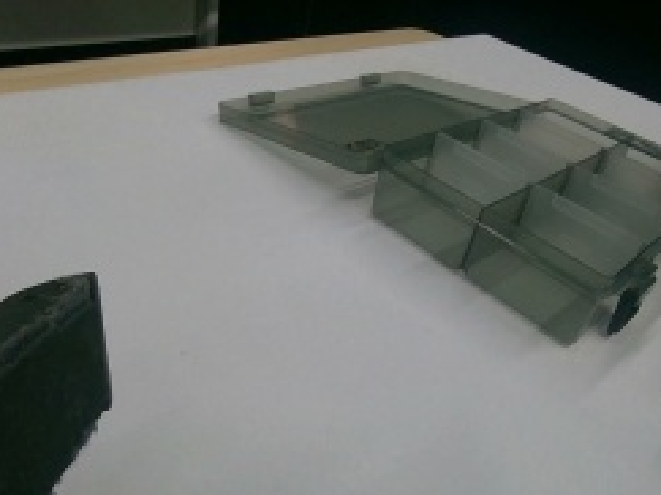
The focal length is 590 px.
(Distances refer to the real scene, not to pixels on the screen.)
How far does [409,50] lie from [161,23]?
867 millimetres

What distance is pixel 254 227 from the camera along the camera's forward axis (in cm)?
30.4

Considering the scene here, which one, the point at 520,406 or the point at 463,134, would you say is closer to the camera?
the point at 520,406

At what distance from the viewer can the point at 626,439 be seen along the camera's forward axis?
227 millimetres

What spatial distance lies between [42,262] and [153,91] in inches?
7.77

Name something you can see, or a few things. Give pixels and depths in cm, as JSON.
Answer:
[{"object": "smoky grey compartment box", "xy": [548, 221], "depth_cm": 30.5}]

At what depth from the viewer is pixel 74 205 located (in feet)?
0.960

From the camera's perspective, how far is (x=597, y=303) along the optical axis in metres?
0.248

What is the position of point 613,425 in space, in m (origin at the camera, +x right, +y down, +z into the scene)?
(0.113, 0.071, 0.232)

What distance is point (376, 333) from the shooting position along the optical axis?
0.253 meters

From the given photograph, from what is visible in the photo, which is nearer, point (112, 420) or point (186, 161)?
point (112, 420)

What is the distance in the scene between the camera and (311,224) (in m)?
0.314

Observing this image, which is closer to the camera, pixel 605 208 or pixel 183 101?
pixel 605 208

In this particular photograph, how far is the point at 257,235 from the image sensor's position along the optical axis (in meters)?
0.299

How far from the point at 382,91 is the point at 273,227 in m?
0.223

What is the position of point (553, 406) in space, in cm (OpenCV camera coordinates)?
(9.0, 6.4, 23.5)

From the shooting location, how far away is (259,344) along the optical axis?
0.778 feet

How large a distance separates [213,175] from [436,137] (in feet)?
0.423
